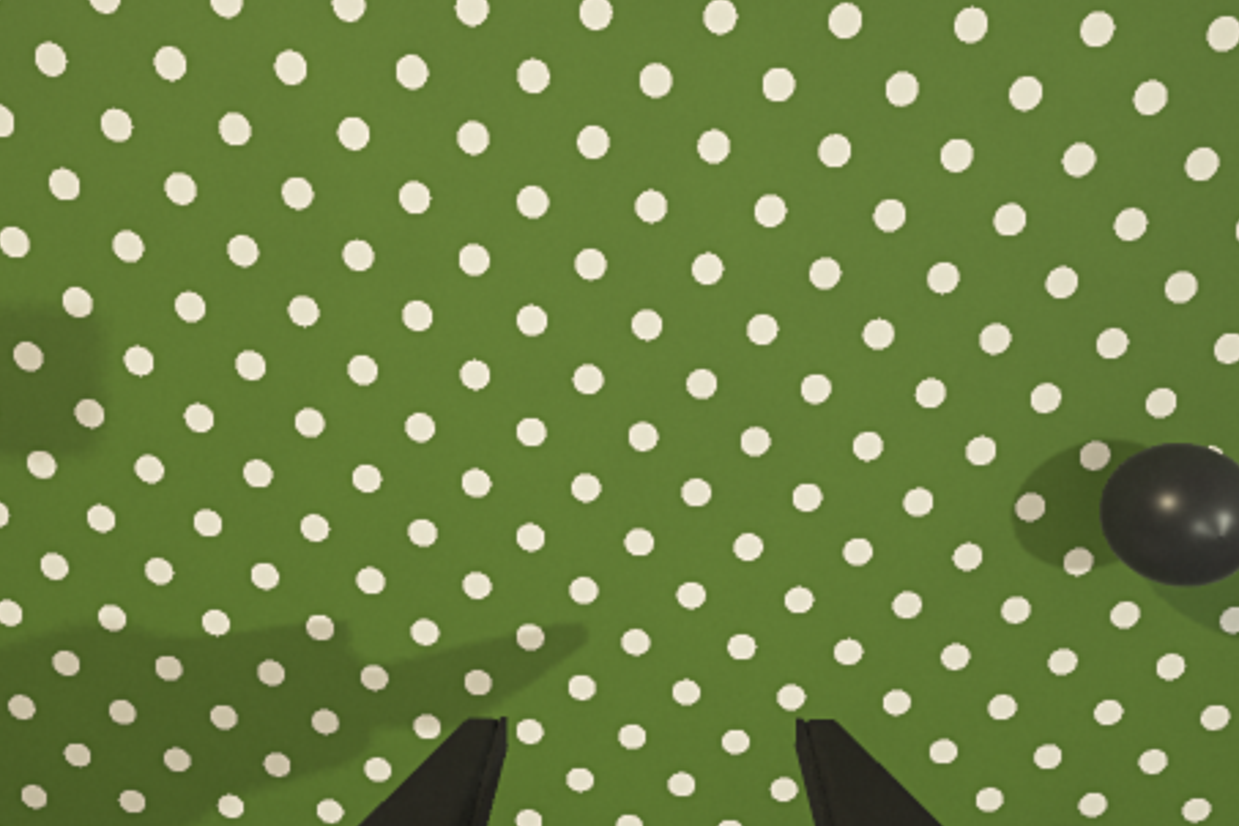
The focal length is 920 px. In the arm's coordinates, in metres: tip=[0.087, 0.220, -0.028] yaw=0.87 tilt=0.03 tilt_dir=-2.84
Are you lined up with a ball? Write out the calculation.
Ball: at (1182, 515)
Going straight down, the gripper lands at: (659, 577)
Offset right in the picture ≈ 0.094 m
Offset up in the picture ≈ 0.025 m
Picture right, in the arm's axes = (cos(yaw), sin(yaw)) = (cos(0.87), sin(0.87)) = (0.645, 0.764)
Picture up, in the arm's axes = (-sin(yaw), cos(yaw)) = (-0.764, 0.645)
Move = offset right · picture right + offset up · picture up = 0.094 · (0.645, 0.764) + 0.025 · (-0.764, 0.645) = (0.042, 0.088) m
Target = tip + move = (0.087, 0.220) + (0.042, 0.088) = (0.129, 0.308) m
Length of the move = √(0.042² + 0.088²) = 0.098 m
Lined up (within 0.02 m)? 0.098 ≥ 0.02, so no
